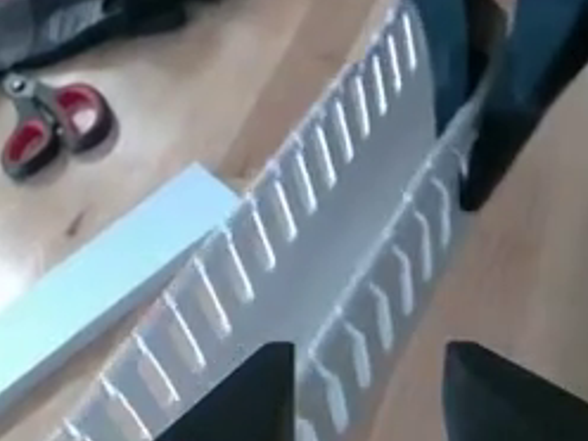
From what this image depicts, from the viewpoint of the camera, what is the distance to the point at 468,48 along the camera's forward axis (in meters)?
0.23

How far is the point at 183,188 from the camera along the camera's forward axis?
39.3cm

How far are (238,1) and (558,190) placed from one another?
0.965 ft

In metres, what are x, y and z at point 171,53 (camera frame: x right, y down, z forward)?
(-0.081, -0.110, 0.513)

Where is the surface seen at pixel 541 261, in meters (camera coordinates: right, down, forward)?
(0.096, 0.016, 0.297)

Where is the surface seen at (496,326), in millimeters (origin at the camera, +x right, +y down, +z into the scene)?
(75, 39, 283)

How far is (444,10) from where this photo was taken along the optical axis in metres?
0.23

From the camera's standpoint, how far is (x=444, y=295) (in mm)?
301

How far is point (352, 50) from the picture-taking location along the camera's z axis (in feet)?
1.45

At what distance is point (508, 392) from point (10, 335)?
318 millimetres

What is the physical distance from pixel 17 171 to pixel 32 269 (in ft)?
0.29

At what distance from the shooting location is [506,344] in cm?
27.7

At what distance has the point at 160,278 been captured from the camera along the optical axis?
0.36 meters

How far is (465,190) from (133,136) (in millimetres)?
273

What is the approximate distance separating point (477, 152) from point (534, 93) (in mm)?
24

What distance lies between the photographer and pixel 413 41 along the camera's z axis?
0.27 meters

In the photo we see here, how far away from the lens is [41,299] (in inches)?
14.60

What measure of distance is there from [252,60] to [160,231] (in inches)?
5.76
